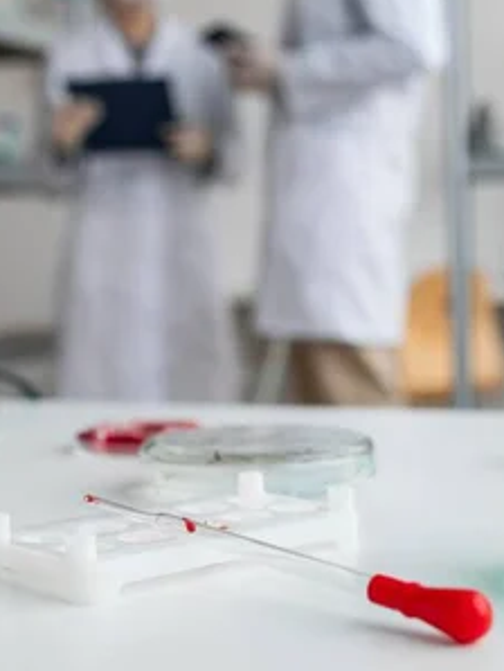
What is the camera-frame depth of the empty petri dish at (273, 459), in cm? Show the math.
Edges: (142, 459), (375, 459)
Real span across the line of sight: about 9.4 cm
Span in the image = 375 - 142 = 233 px
Focal length: about 1250 px
Depth = focal length * real span / span in the image = 1250 * 9.4 / 233 = 50.4 cm
